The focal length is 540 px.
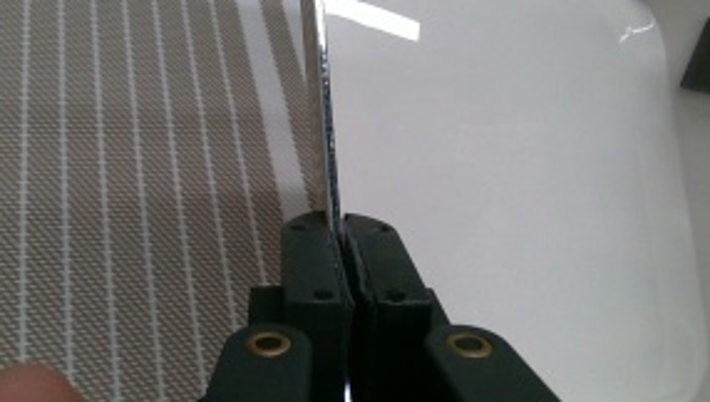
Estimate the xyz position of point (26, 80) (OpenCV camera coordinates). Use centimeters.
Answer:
(-12.1, -4.5, 18.6)

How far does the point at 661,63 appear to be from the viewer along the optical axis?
19.5 centimetres

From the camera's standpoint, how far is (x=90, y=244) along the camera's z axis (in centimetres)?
16.6

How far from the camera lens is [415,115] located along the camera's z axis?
0.470ft

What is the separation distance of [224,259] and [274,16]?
0.415 feet

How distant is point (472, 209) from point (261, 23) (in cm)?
15.0

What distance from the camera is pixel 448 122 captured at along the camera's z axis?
0.148 m

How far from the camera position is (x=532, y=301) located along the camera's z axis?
0.145m

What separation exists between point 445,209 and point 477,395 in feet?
0.266

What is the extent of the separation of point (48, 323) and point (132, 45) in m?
0.118

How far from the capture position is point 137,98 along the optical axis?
201 mm

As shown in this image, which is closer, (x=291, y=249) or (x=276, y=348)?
(x=276, y=348)

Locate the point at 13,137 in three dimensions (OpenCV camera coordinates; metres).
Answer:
(-0.118, -0.022, 0.174)

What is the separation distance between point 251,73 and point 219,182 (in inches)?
2.28

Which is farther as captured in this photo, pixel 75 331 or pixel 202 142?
pixel 202 142

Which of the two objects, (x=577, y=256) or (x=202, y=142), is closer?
(x=577, y=256)

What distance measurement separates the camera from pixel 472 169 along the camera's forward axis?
5.83 inches

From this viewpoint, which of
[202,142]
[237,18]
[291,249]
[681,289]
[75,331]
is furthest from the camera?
[237,18]

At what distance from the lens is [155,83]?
0.208m

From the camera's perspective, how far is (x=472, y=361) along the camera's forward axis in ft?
0.221

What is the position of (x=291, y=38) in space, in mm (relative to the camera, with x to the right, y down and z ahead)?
(-29, -74, 247)

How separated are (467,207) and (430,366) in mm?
80

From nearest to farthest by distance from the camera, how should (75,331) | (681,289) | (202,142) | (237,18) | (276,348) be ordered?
(276,348), (75,331), (681,289), (202,142), (237,18)
